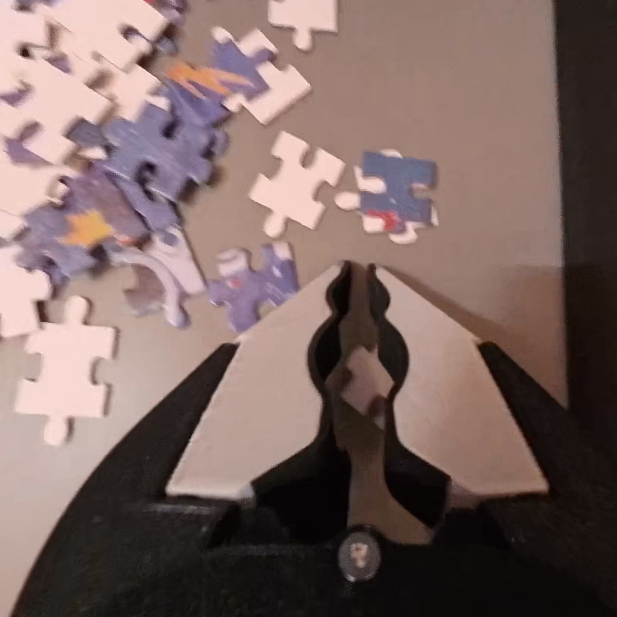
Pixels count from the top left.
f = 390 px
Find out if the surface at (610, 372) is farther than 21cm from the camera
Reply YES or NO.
NO.

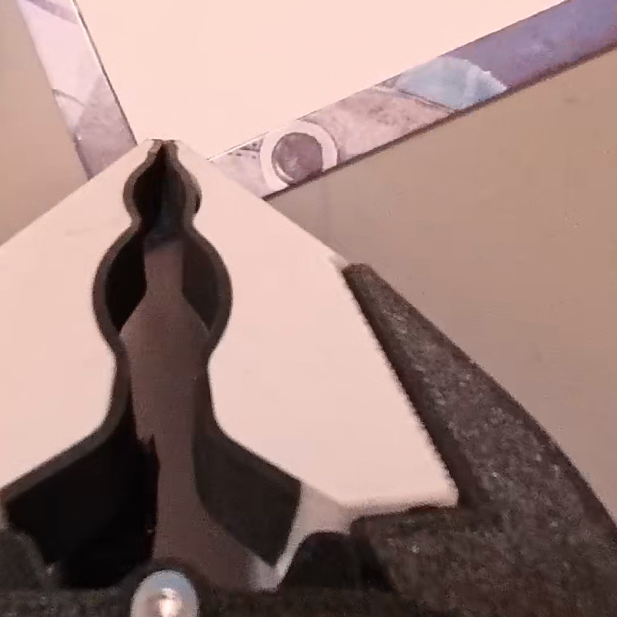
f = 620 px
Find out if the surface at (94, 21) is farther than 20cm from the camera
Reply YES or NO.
NO.

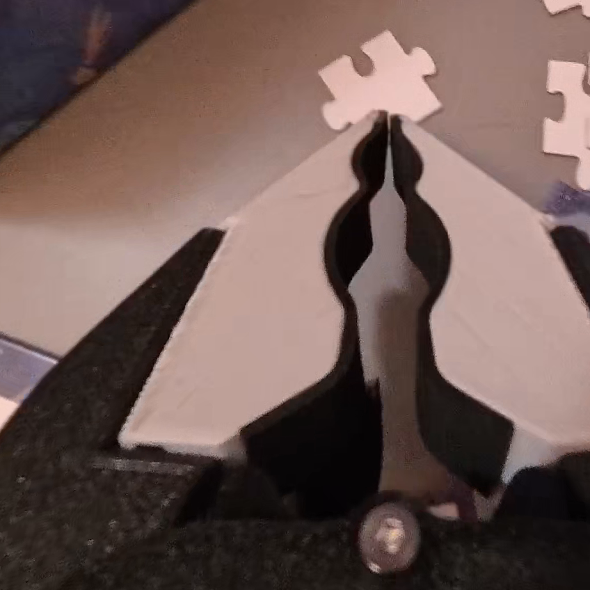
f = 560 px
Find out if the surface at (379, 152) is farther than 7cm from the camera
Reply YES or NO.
YES.

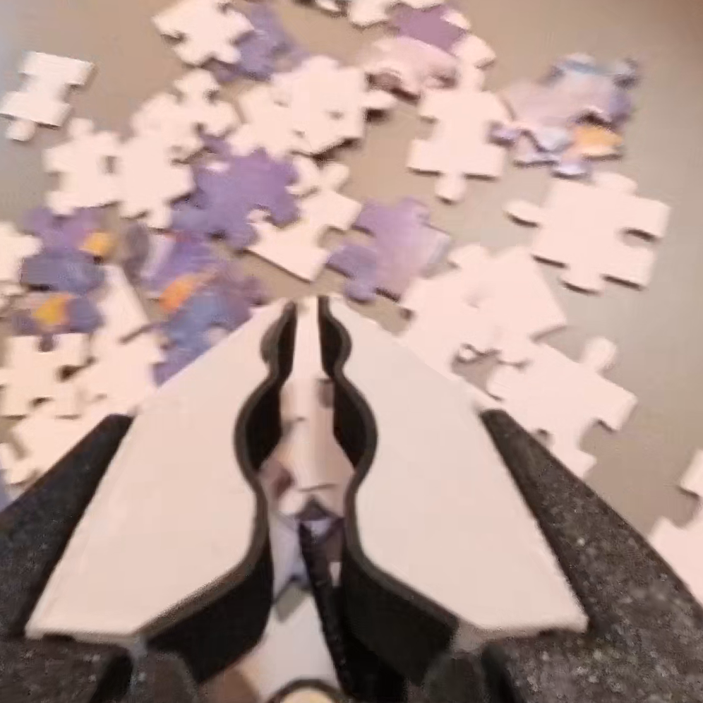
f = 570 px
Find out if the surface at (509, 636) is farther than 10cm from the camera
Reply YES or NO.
NO.

